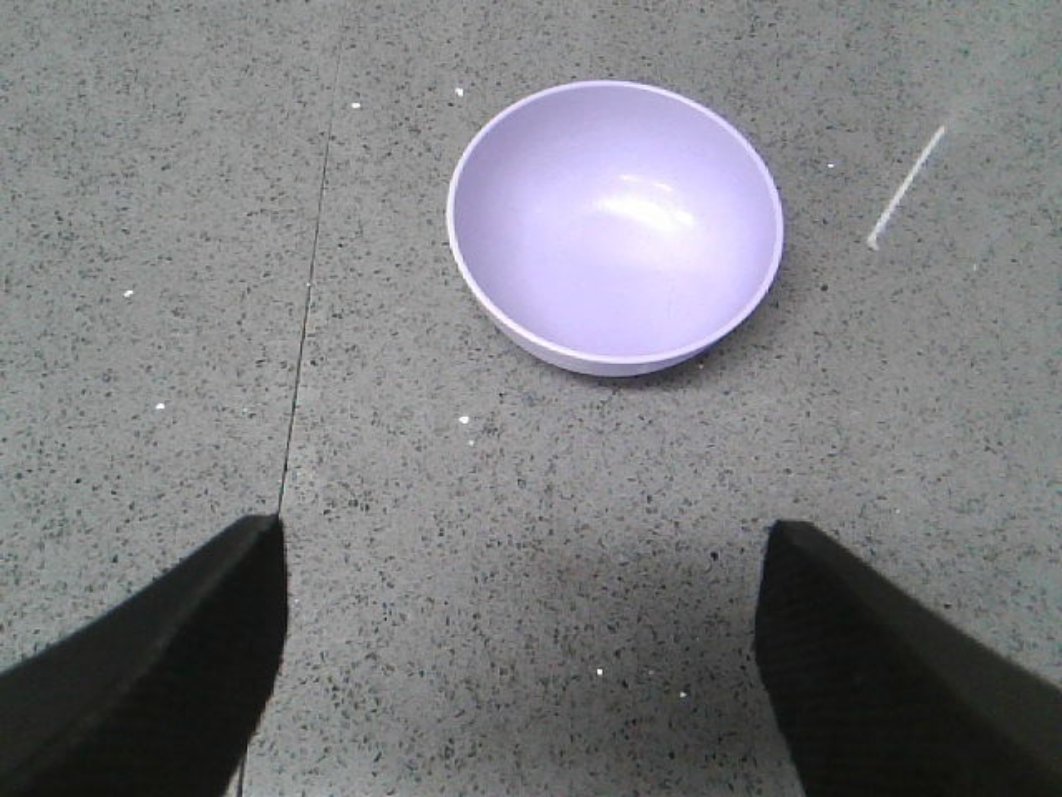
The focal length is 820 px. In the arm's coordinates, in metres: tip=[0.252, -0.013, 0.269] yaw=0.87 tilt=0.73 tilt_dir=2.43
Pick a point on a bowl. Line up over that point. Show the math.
Bowl: pixel (614, 215)
Going straight down, the gripper lands at: (511, 642)
Offset right in the picture ≈ 0.043 m
Offset up in the picture ≈ 0.185 m
Picture right, in the arm's axes = (cos(yaw), sin(yaw)) = (cos(0.87), sin(0.87)) = (0.645, 0.764)
Picture up, in the arm's axes = (-sin(yaw), cos(yaw)) = (-0.764, 0.645)
Move = offset right * picture right + offset up * picture up = 0.043 * (0.645, 0.764) + 0.185 * (-0.764, 0.645) = (-0.114, 0.152) m
Target = tip + move = (0.252, -0.013) + (-0.114, 0.152) = (0.138, 0.139) m
Distance to move = sqrt((-0.114)^2 + 0.152^2) = 0.190 m
Already lined up (within 0.02 m)? 0.190 >= 0.02, so no
